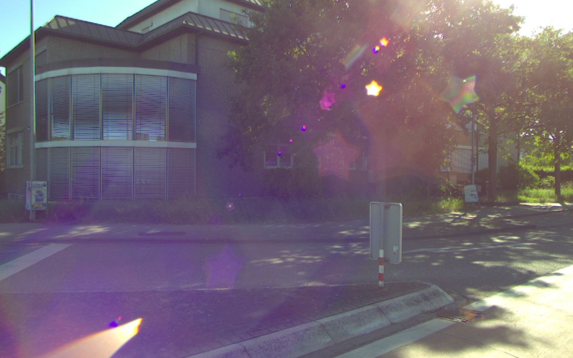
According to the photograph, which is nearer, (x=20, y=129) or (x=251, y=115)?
(x=251, y=115)

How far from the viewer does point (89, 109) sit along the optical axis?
808 inches

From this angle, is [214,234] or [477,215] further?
[477,215]

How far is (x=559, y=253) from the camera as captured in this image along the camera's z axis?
1040 cm

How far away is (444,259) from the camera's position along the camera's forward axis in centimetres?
937

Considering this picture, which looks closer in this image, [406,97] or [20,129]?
[406,97]

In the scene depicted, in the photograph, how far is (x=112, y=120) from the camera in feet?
67.2

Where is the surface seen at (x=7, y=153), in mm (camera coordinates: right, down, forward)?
(-18079, -1574, 28575)

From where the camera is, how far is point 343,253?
9830 mm

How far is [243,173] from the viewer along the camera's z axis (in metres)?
25.1

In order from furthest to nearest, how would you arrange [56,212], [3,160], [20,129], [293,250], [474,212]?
1. [3,160]
2. [20,129]
3. [474,212]
4. [56,212]
5. [293,250]

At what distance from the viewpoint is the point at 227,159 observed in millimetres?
24207

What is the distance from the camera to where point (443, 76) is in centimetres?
1506

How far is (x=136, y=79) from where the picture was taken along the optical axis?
2064 centimetres

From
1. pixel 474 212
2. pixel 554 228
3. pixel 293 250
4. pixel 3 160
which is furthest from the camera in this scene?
pixel 3 160

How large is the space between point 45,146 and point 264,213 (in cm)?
1272

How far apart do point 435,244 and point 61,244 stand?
29.2 feet

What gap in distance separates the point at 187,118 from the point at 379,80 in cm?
1028

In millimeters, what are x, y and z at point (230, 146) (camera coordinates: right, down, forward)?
(-2625, -1440, 21236)

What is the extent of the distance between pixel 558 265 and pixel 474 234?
506 centimetres

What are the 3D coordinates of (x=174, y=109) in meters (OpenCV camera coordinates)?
(-5.32, -3.16, 21.38)

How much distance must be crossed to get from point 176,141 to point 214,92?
3.71 metres

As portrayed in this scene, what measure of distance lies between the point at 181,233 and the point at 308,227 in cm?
382
